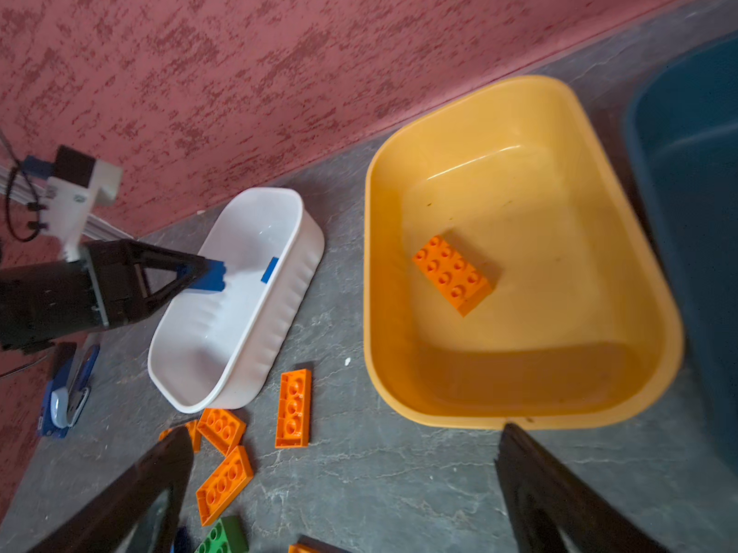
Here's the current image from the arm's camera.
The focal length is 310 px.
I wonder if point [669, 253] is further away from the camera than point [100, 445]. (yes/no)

no

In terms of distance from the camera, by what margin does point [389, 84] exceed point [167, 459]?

approximately 31.1 centimeters

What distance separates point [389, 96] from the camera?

approximately 40.4 centimeters

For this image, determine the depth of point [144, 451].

approximately 38.7 centimeters

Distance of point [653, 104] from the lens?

approximately 21.4 centimeters

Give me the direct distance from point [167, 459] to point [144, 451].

approximately 42.6 centimeters

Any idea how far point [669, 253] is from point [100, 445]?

approximately 65.9 centimeters

